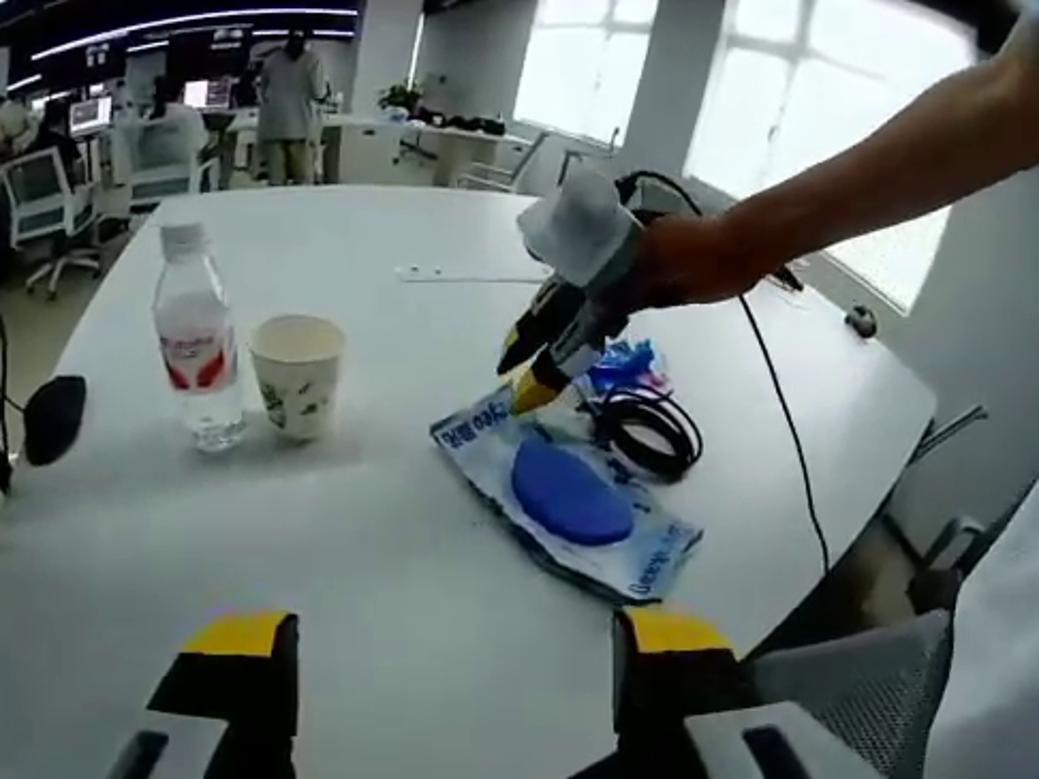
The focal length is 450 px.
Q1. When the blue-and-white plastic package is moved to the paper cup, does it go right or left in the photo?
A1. left

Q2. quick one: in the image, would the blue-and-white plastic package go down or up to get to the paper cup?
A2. up

